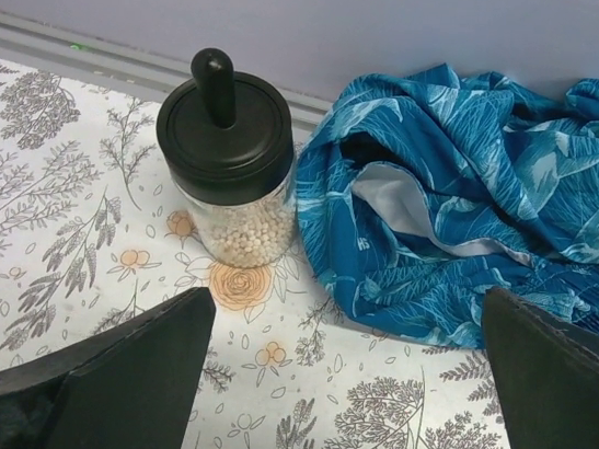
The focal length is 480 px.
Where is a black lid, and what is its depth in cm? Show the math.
Location: (222, 119)
Opposite edges: (168, 97), (284, 177)
Apparent span = sqrt((284 - 168)^2 + (177 - 97)^2) = 141 px
True span ≈ 6.6 cm
Distance from the camera = focal length * true span / apparent span = 480 * 6.6 / 141 = 22.5 cm
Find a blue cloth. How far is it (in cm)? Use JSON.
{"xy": [587, 188], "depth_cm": 28.8}
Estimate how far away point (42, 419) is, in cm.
6.8
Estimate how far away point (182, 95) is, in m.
0.22
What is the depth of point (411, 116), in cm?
29.7
